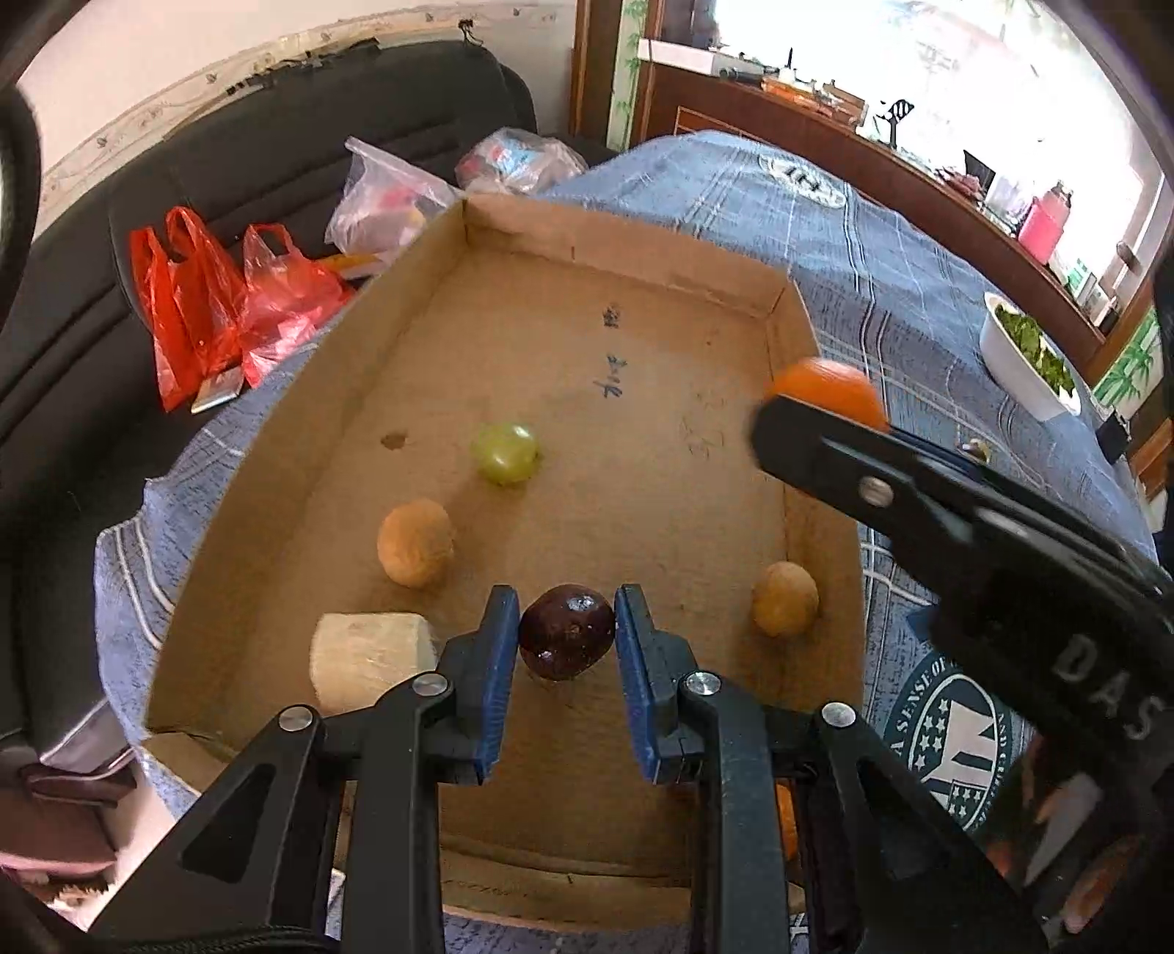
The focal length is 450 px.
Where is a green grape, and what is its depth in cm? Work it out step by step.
Pixel: (503, 448)
Edges: (473, 454), (538, 454)
Span in pixels = 538 - 473 = 65 px
Actual span ≈ 2.3 cm
Distance from the camera = focal length * actual span / span in pixels = 450 * 2.3 / 65 = 15.9 cm
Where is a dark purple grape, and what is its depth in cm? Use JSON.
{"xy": [569, 627], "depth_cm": 11.7}
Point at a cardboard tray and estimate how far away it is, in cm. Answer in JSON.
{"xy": [633, 343], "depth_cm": 22.2}
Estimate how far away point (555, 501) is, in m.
0.17
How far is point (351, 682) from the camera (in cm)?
10.2
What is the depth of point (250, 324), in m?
0.53
